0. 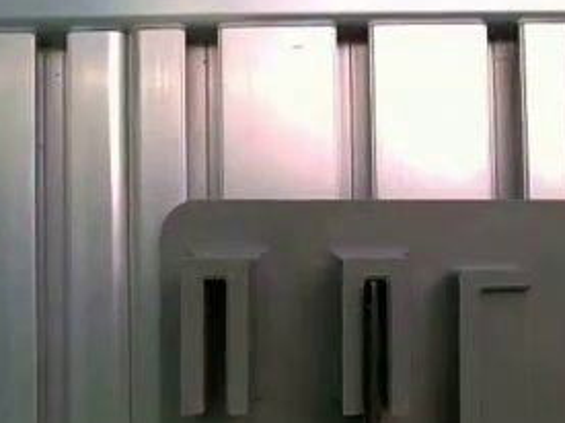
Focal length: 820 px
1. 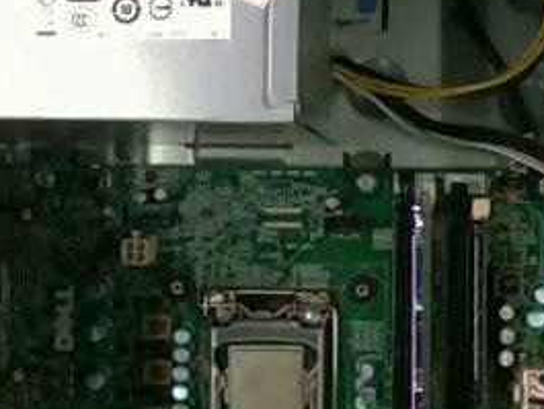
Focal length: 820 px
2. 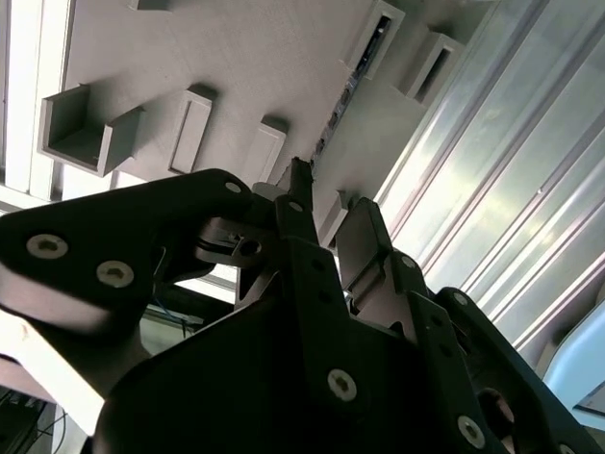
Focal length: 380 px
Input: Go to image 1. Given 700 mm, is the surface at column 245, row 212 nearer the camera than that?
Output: Yep
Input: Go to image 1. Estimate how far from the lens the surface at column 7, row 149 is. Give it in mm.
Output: Looks like 348 mm.
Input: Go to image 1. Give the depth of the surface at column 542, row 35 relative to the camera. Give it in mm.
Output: I'd estimate 277 mm.
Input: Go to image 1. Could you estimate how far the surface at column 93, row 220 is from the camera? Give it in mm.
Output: I'd say 345 mm.
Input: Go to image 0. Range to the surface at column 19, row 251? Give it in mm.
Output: Roughly 211 mm.
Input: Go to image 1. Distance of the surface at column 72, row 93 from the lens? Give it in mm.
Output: Roughly 198 mm.
